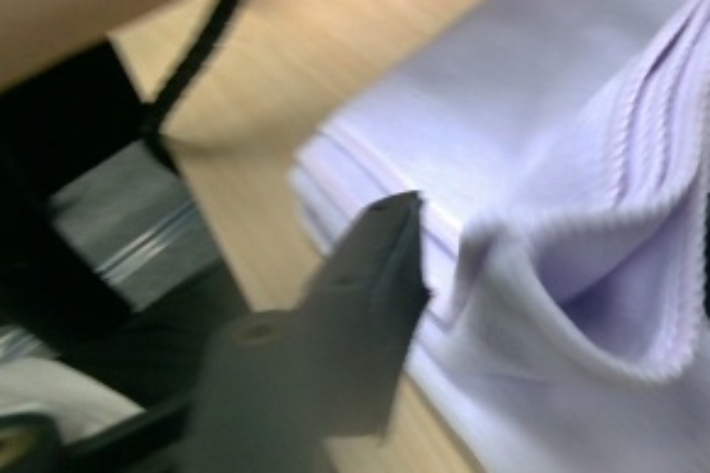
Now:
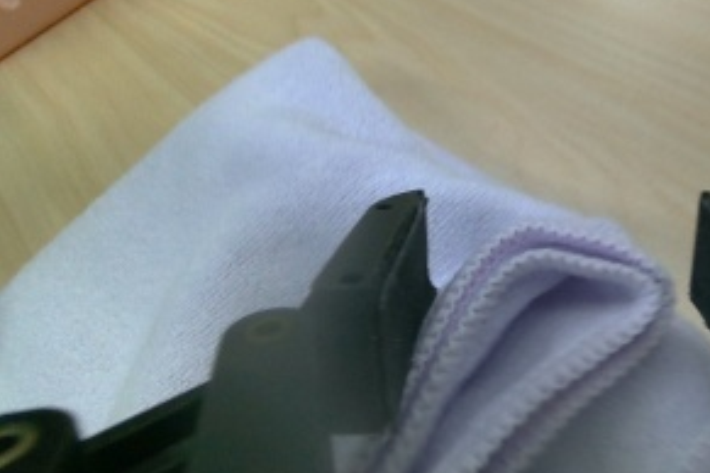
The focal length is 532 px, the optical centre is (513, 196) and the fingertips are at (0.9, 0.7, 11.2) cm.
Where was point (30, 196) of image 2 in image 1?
[373, 45]
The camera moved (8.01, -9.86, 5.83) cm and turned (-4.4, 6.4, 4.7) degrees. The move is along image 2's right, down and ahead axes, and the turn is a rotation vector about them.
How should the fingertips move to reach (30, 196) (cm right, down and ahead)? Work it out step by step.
Match in image 1: (373, 45)
Lens distortion: small
Without the rotation = (373, 45) rotated by (4.4, -6.4, -4.7) degrees = (288, 8)
Shift in x = 288 - 30 = 258 px
Pixels from centre = 288 - 513 = -225 px
Depth = (focal length × move right - pixels from centre × move ahead) / shift = (532 × 8.01 - (-225) × 5.83) / 258 = (4261.32 - (-1311.75)) / 258 = 5573.07 / 258 = 21.6 cm
Right of the camera ≈ -19.8 cm
Down from the camera ≈ 0.0 cm
Offset = (right, down, depth) - fingertips = (-19.8, 0.0, 21.6) - (0.9, 0.7, 11.2) = (-20.7, -0.7, 10.4) cm
Between the fingers? no
